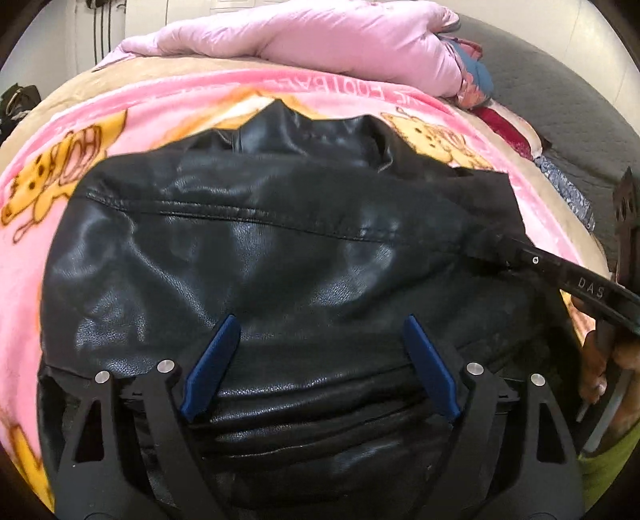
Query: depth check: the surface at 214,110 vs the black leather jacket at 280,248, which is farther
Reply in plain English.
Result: From the camera's viewpoint, the farther of the surface at 214,110 and the black leather jacket at 280,248 is the surface at 214,110.
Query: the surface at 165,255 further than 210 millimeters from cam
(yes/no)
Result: no
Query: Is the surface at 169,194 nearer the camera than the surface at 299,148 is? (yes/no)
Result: yes
